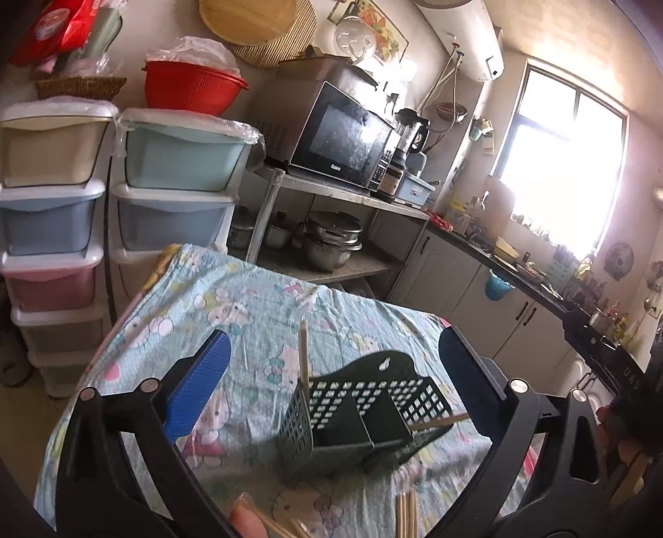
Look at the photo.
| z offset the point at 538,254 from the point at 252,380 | 44.6 inches |
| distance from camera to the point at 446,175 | 64.6 inches |
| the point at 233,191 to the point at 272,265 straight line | 14.4 inches |
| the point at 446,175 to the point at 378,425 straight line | 70.9 inches |
